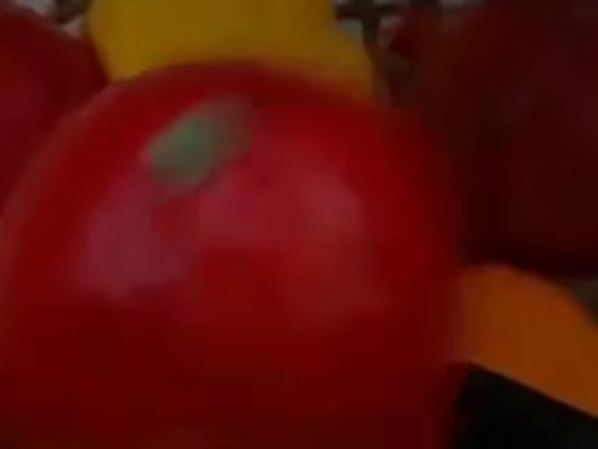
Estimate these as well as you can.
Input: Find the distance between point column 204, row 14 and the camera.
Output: 206 mm.
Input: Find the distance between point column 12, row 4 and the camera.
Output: 203 mm.
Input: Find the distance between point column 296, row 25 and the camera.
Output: 211 mm.
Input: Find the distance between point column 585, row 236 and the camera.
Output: 212 mm.
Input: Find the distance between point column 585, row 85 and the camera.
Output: 201 mm.
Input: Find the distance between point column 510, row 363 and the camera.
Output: 203 mm.
